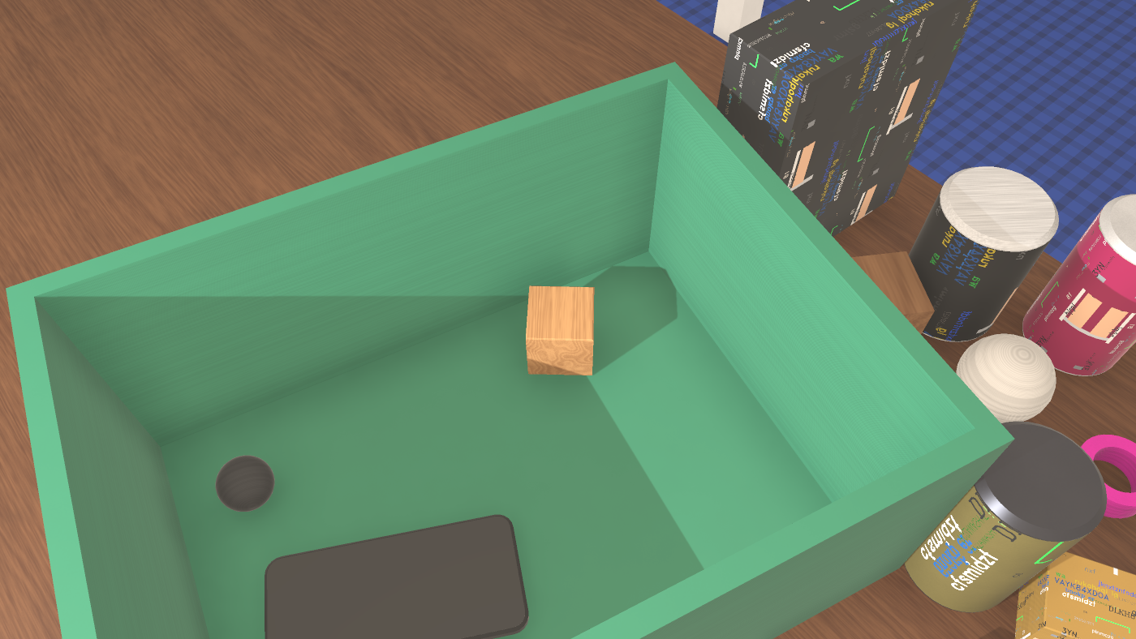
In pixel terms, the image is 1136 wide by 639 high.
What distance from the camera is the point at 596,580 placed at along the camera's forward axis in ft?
1.723

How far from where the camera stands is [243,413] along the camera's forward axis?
59.2 cm

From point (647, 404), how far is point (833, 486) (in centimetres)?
13.2

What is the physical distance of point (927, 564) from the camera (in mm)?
501

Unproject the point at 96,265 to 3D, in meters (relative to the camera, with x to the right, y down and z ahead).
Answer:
(-0.247, -0.028, 0.454)

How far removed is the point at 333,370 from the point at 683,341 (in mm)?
249

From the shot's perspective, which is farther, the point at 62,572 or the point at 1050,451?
the point at 1050,451

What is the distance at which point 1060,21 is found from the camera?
2206mm

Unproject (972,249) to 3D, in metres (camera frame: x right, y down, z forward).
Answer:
(0.258, -0.045, 0.551)

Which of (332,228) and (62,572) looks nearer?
(62,572)

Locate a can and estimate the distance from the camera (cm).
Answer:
(1011, 521), 42.4 cm

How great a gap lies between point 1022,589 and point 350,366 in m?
0.453

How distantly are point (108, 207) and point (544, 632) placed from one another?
0.498m

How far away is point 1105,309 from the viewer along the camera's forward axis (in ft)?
1.814

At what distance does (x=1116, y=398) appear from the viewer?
1.972ft

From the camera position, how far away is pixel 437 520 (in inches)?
21.56

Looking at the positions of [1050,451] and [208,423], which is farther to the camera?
[208,423]

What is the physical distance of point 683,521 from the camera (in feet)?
1.793
